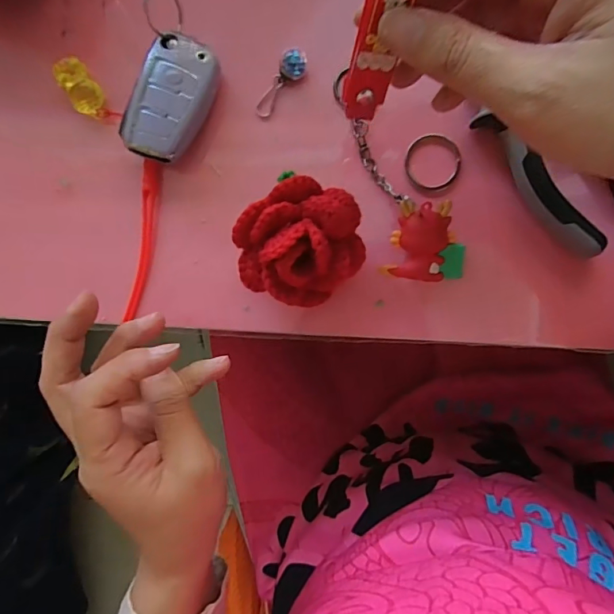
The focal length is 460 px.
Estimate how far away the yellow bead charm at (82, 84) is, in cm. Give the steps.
Opposite edges: (62, 58), (101, 119)
Physical size ≈ 4.1 cm
Size in pixels = √((101 - 62)² + (119 - 58)²) = 72 px
Distance from the camera = focal length · physical size / size in pixels = 460 · 4.1 / 72 = 26.2 cm
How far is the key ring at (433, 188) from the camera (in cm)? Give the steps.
Opposite edges: (432, 133), (432, 194)
Physical size ≈ 3.5 cm
Size in pixels = 194 - 133 = 61 px
Distance from the camera = focal length · physical size / size in pixels = 460 · 3.5 / 61 = 26.4 cm
